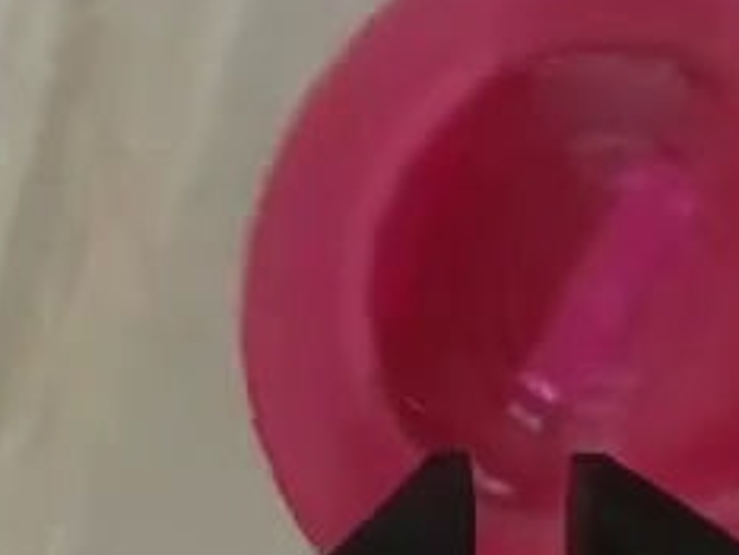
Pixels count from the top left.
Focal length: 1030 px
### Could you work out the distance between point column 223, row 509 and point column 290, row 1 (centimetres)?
The vector from point column 223, row 509 to point column 290, row 1 has a length of 9.5 centimetres.

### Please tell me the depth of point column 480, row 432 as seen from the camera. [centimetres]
The distance from the camera to point column 480, row 432 is 19.1 centimetres.

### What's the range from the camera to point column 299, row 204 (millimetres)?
In this image, the depth of point column 299, row 204 is roughly 190 millimetres.

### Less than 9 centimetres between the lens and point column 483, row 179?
No.

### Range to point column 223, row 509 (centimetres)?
The distance from the camera to point column 223, row 509 is 19.8 centimetres.

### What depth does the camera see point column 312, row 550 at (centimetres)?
Measured from the camera, point column 312, row 550 is 19.7 centimetres away.

